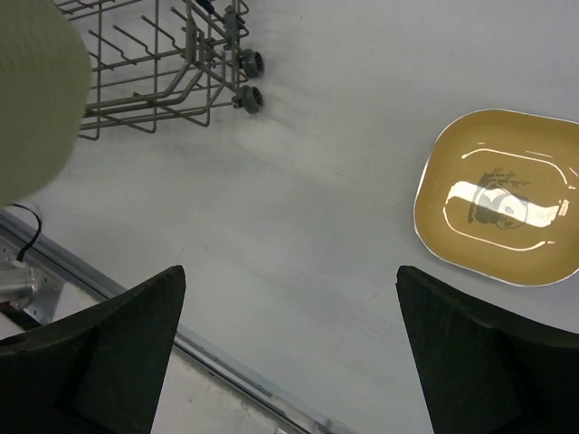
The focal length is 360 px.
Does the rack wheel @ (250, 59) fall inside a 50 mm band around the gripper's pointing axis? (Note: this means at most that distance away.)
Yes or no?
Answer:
No
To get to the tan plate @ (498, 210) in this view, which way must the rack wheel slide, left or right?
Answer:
Right
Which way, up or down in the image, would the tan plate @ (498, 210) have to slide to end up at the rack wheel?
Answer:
Up
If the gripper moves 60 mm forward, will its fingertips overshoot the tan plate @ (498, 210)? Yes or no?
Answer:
No
